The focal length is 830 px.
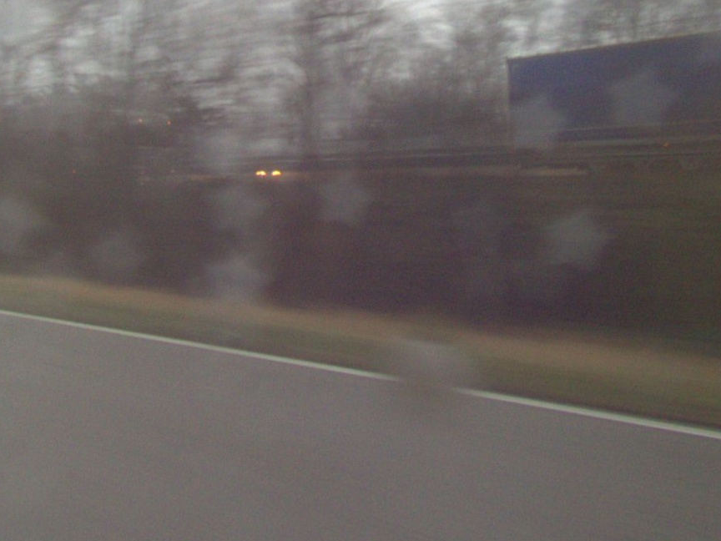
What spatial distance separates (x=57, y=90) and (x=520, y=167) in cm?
1444

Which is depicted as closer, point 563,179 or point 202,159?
point 563,179

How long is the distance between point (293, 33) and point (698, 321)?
8.75 metres

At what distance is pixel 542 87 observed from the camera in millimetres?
26732

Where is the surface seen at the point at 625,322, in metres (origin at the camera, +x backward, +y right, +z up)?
(-10.65, 3.21, -0.59)

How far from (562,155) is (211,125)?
764 cm

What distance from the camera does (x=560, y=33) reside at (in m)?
11.8

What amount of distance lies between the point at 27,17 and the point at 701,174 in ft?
67.8

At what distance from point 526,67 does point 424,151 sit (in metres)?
13.4

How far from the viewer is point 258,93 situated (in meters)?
15.0

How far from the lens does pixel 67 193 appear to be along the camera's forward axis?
16.8 metres

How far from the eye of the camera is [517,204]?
11.3 m

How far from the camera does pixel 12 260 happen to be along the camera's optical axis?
1760 cm

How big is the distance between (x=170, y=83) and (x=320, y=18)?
396 cm

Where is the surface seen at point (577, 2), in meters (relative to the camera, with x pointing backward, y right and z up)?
(-11.81, 3.06, 3.70)

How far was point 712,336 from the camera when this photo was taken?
9.90 metres

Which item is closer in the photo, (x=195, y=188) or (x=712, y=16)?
(x=712, y=16)

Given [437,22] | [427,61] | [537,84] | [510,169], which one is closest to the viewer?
[510,169]

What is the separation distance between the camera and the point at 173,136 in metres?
14.8

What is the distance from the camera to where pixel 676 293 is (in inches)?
390

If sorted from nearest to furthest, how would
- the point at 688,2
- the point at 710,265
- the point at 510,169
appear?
the point at 688,2 < the point at 710,265 < the point at 510,169

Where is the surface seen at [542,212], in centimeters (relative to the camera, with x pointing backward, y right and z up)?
(-1106, 235, 76)
